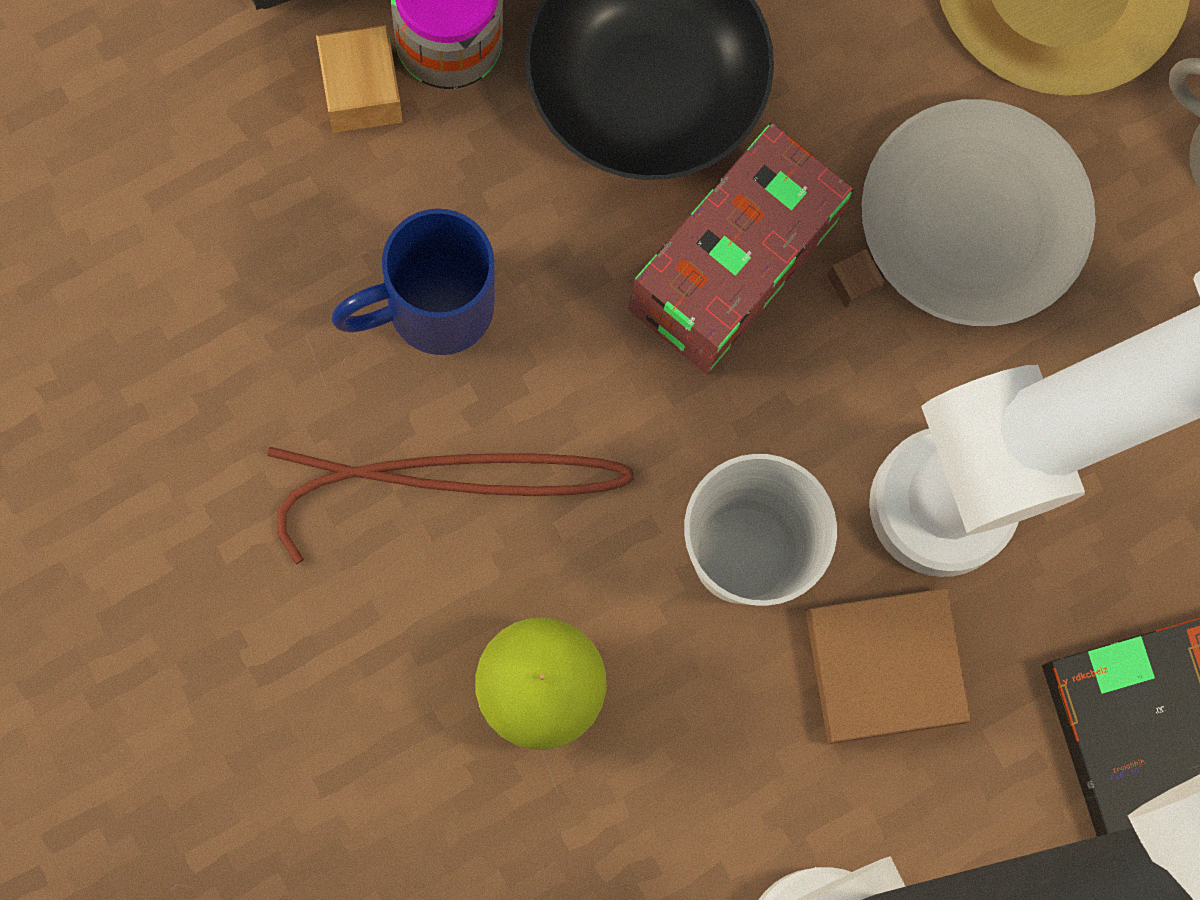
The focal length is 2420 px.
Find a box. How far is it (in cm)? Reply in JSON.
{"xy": [739, 248], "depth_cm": 146.7}
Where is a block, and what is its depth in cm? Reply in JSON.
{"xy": [359, 78], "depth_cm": 151.1}
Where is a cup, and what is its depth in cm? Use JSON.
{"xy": [760, 530], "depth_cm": 151.0}
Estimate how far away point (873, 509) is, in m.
1.502
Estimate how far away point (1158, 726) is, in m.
1.473
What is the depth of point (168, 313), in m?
1.523
